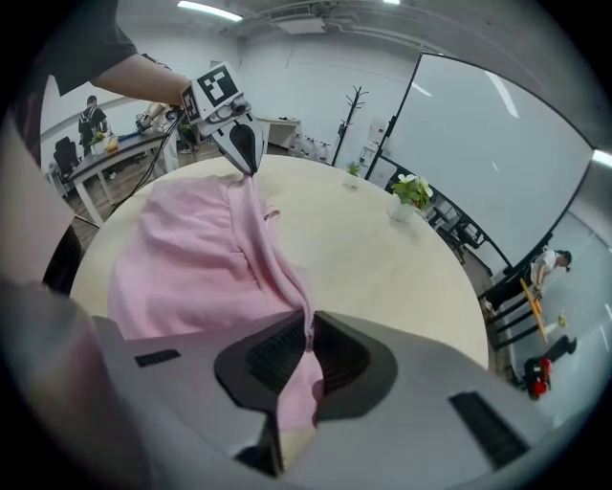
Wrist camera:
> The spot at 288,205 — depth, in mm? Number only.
319
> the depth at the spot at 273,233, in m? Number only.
0.232
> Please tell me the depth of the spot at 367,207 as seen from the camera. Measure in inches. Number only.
16.6
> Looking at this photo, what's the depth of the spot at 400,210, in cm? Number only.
37.8
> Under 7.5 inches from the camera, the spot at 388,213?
no
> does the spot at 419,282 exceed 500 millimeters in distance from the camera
no
